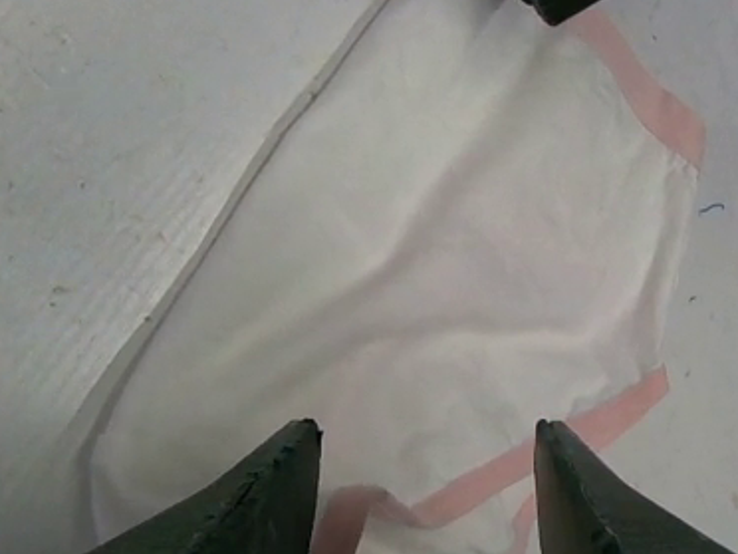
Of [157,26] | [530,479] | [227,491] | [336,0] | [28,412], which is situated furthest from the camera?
[530,479]

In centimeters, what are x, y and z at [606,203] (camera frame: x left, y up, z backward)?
(-8.6, 2.6, -27.2)

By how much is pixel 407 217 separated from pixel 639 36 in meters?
0.148

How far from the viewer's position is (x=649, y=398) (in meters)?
0.284

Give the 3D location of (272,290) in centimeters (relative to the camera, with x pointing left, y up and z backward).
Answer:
(2.2, -0.3, -18.5)

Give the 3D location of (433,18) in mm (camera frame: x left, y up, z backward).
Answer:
(-19, 73, -222)

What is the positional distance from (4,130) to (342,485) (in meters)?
0.107

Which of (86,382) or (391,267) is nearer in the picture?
(86,382)

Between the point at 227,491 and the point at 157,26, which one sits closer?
the point at 227,491

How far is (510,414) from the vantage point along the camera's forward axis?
23.2cm

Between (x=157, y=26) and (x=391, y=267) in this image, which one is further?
(x=391, y=267)

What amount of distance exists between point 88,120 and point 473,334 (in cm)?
11.6

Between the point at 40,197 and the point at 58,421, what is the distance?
0.043 meters

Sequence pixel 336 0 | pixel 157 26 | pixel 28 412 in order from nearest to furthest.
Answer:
pixel 28 412
pixel 157 26
pixel 336 0

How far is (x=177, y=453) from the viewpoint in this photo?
0.552 ft

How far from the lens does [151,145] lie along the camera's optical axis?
0.170m

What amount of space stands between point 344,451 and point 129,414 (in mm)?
55

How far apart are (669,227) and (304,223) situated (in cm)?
17.4

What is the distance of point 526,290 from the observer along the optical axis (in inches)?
9.44

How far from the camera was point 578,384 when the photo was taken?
255 mm

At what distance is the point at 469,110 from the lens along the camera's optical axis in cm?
22.9

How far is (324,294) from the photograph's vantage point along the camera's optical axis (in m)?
0.194

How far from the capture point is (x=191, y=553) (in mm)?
86
